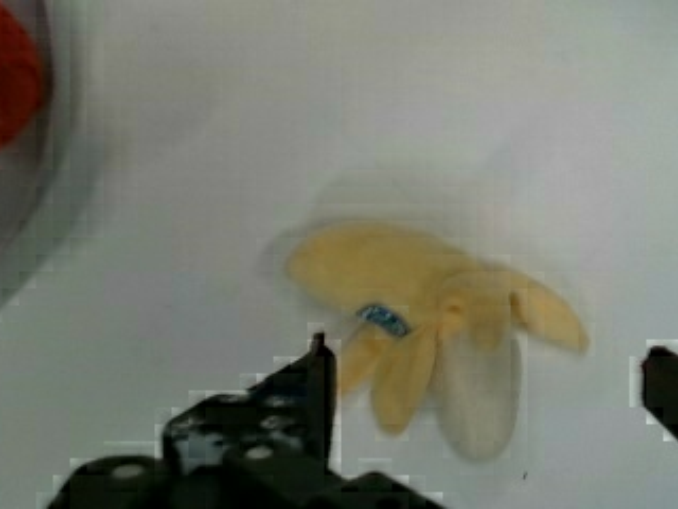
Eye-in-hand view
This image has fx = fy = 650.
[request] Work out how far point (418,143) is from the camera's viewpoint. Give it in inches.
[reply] 10.5 inches
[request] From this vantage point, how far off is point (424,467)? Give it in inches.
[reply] 10.2 inches
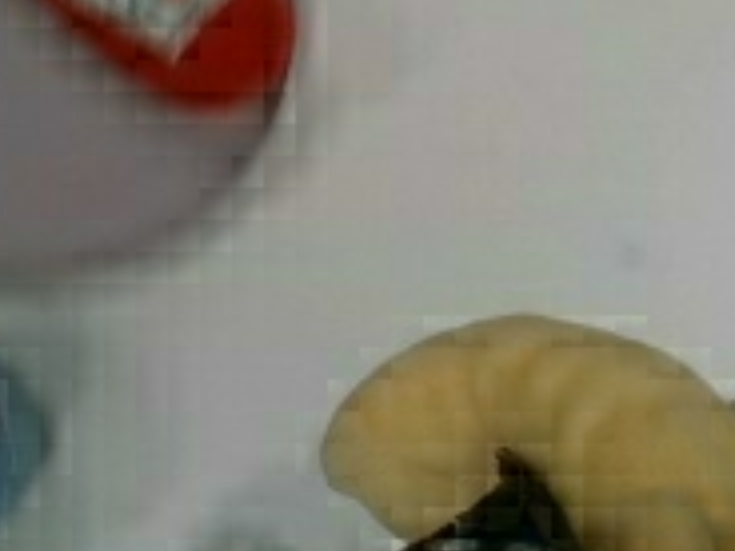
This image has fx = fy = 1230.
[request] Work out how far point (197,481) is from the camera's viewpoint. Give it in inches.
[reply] 22.4 inches
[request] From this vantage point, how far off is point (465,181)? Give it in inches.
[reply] 22.3 inches
